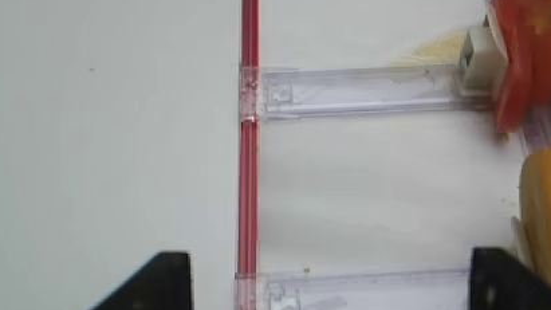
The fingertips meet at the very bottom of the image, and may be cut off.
**Question:** Camera-to-red strip located at (x=250, y=134) range?
**Answer:** 38.9 cm from the camera.

**Question:** Would the gripper have to move left or right to meet the red strip located at (x=250, y=134)?
**Answer:** Left, as far as I can tell.

